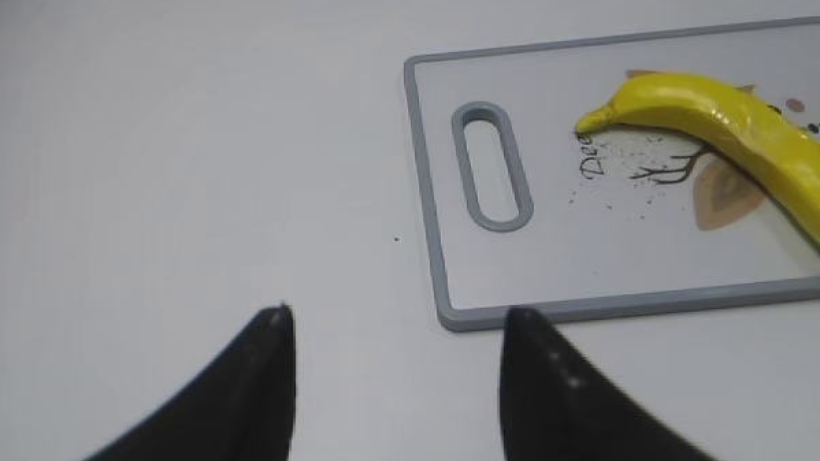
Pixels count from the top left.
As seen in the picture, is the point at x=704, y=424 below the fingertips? Yes.
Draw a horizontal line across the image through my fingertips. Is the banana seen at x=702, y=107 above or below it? Above.
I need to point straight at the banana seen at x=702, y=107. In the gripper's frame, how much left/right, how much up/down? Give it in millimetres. Right 194 millimetres, down 33 millimetres.
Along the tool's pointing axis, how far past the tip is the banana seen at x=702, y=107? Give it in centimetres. 31.3 centimetres.
